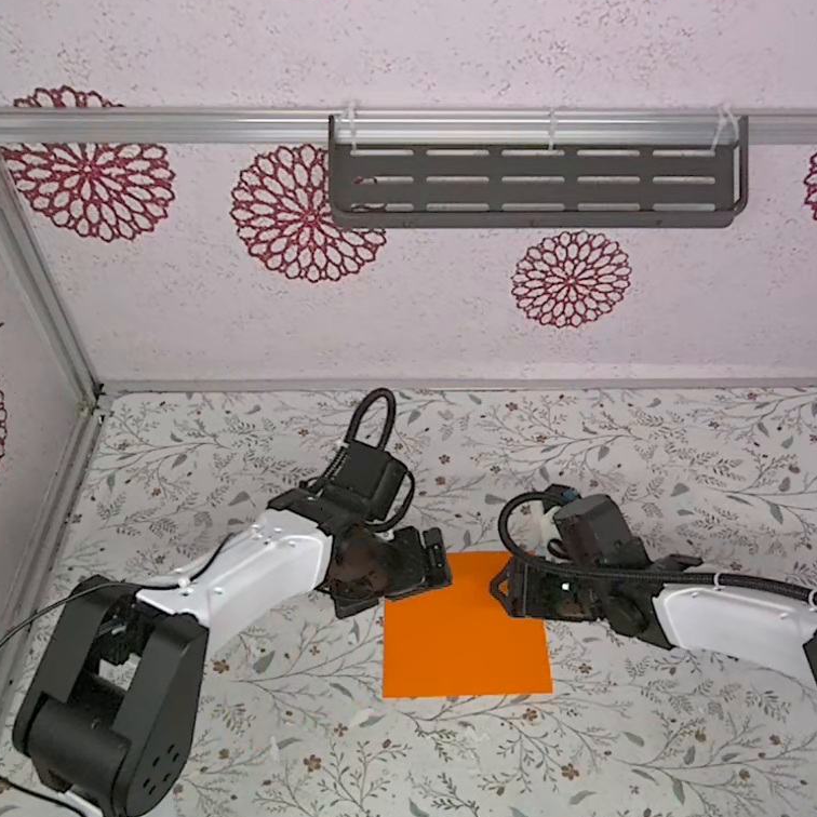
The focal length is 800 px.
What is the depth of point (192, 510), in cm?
109.8
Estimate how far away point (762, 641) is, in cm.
58.6
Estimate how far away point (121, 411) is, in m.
1.216
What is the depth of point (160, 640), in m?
0.487
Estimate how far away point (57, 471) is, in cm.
120.5
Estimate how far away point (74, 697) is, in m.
0.494
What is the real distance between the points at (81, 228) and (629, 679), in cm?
90.4
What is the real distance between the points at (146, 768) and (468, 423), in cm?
78.4
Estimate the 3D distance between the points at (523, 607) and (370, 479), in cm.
22.5
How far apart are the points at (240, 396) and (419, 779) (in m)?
0.643
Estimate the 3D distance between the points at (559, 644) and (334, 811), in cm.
31.9
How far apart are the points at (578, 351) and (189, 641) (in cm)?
89.7
